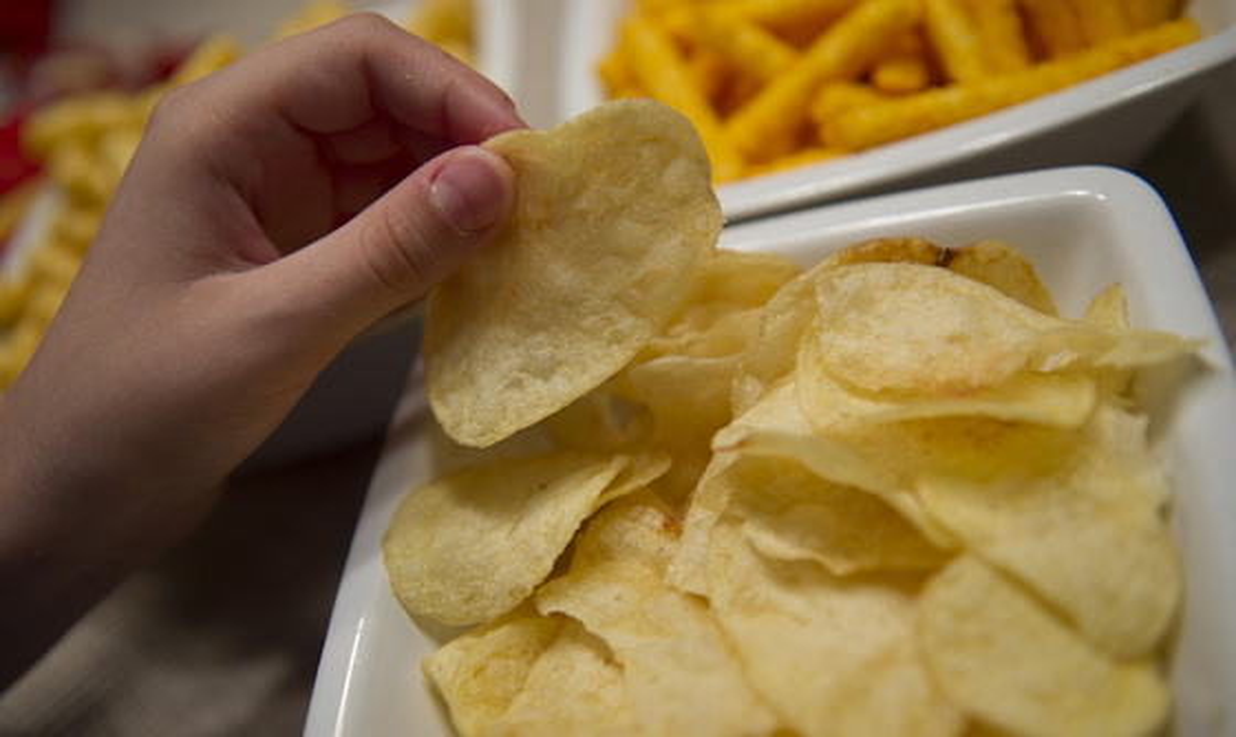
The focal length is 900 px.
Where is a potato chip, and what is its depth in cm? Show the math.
Position in the image: (954, 332)
Edges: (822, 318), (1192, 349)
Span in the image = √((1192 - 822)² + (349 - 318)²) = 371 px
Physical span ≈ 6.0 cm
Depth = focal length · physical span / span in the image = 900 · 6.0 / 371 = 14.6 cm
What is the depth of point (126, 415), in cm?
18.0
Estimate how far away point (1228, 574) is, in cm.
12.1
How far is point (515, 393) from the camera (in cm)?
17.0
